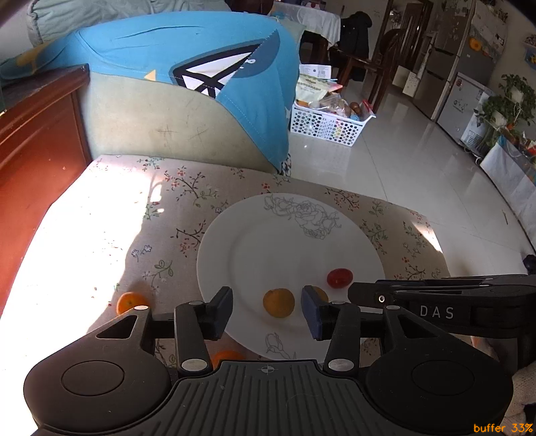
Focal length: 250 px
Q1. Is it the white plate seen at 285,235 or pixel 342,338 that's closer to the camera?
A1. pixel 342,338

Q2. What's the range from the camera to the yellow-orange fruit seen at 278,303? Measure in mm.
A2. 217

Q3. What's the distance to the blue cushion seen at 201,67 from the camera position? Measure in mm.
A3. 244

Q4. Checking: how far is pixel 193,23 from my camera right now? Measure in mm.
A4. 204

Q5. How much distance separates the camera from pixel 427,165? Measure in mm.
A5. 1332

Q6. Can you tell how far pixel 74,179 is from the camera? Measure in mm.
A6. 293

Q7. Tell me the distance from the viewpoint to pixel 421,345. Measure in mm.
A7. 62

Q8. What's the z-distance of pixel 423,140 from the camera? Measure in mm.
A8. 1650

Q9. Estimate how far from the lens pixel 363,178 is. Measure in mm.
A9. 1041

